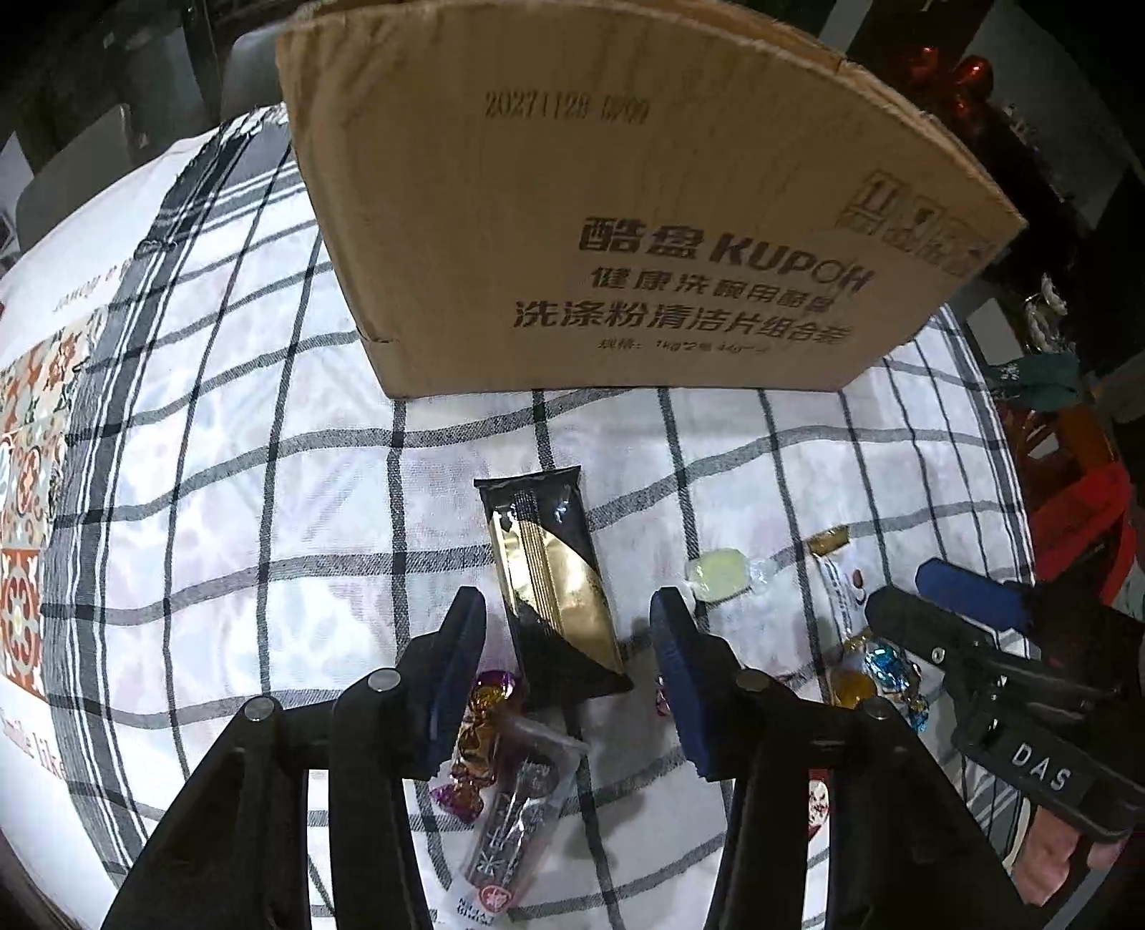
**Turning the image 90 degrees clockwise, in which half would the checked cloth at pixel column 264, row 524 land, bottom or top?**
top

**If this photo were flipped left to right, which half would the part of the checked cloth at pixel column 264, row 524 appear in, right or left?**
right

